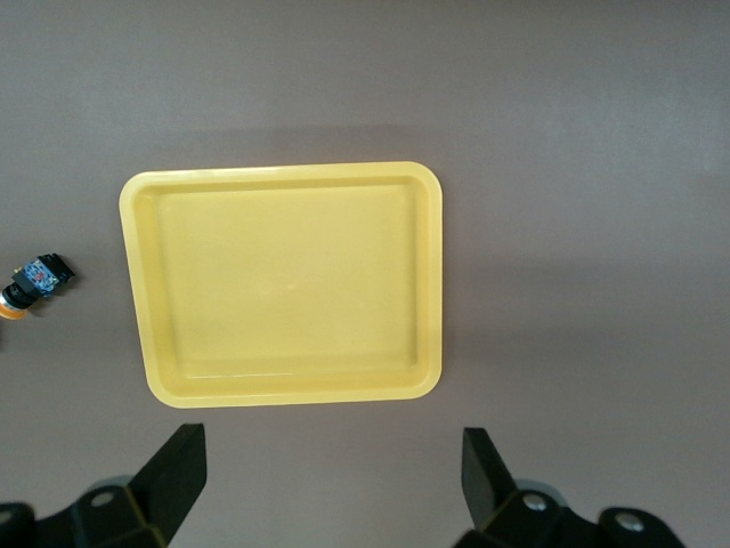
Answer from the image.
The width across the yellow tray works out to 33.2 cm.
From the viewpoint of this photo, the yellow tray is 50.4 cm away.
